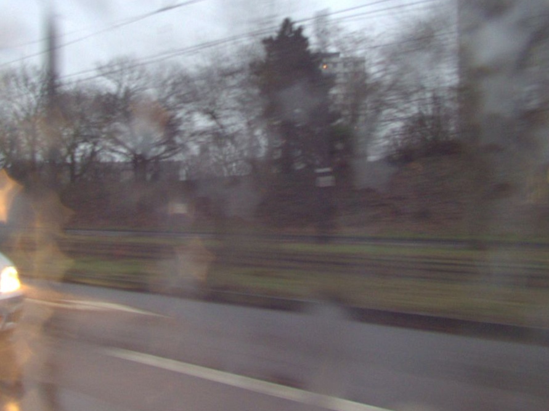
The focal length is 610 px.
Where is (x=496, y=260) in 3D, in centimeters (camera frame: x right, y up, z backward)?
(563, -137, -1640)

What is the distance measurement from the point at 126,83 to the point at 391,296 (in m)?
40.1

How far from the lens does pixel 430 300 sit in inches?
334

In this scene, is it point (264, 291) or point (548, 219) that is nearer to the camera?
point (264, 291)

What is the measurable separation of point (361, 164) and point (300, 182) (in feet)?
14.4

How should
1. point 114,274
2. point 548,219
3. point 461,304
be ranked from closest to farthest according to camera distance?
point 461,304, point 114,274, point 548,219

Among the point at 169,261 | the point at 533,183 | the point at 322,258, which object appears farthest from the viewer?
the point at 533,183

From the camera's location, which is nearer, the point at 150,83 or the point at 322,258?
the point at 322,258

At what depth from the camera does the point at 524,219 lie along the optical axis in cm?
3120

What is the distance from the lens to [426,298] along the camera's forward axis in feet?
28.7

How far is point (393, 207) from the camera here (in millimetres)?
36120

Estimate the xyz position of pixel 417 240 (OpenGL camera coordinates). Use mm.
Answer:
(6898, -1645, -30925)

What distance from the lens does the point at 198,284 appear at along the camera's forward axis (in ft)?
32.7

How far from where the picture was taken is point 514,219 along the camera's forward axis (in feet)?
103

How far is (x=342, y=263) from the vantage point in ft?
48.4

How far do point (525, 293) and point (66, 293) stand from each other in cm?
741

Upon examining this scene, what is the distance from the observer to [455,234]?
31.1m

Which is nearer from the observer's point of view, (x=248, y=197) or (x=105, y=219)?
(x=248, y=197)

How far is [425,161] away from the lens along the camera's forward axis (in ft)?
129

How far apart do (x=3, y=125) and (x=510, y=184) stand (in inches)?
1443

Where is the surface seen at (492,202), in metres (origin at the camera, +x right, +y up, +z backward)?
(10.71, 0.14, -31.77)

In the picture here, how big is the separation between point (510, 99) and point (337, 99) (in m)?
13.3

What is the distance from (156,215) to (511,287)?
1445 inches
